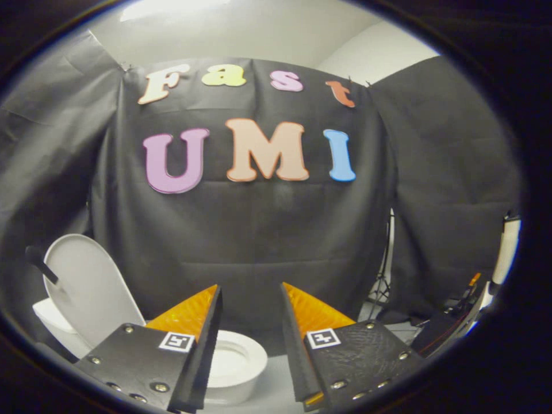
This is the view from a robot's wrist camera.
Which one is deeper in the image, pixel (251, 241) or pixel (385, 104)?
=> pixel (385, 104)
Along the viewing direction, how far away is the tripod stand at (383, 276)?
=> 0.983 m
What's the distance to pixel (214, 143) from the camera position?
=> 0.770 m
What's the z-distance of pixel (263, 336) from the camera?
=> 0.707 m
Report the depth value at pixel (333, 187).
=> 0.884 m
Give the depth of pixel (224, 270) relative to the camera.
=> 0.725 m
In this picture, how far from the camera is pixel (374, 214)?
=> 0.945 m
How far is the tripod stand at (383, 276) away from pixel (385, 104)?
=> 1.331 m
